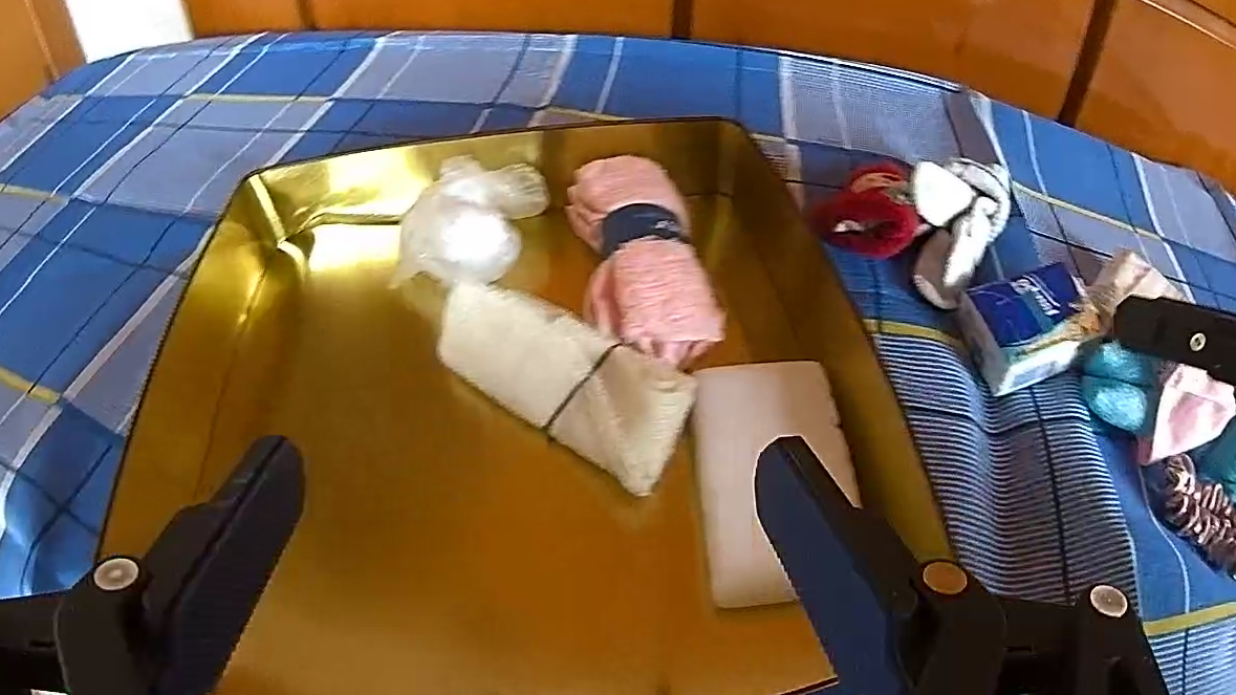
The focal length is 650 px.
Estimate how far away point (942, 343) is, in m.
0.27
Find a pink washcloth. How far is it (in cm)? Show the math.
Pixel: (647, 292)
Edge pixels: (590, 280), (689, 246)
Size in pixels = sqrt((689 - 590)^2 + (280 - 246)^2) = 105 px
True size: about 4.5 cm
Distance from the camera = focal length * true size / size in pixels = 650 * 4.5 / 105 = 27.9 cm
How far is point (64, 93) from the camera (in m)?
0.59
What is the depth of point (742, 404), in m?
0.23
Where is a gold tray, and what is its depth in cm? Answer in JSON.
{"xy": [467, 586], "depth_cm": 20.9}
